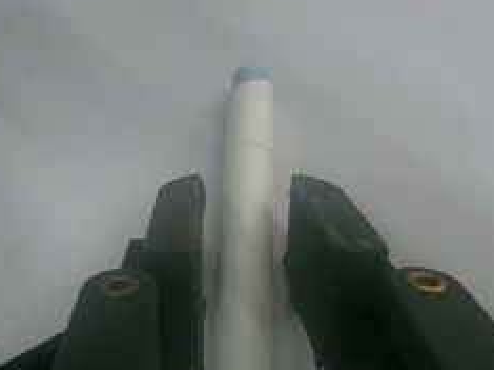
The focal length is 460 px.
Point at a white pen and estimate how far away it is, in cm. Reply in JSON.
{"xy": [251, 122], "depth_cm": 11.4}
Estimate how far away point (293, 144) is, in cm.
12.4
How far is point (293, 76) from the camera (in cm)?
13.6
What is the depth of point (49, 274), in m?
0.106
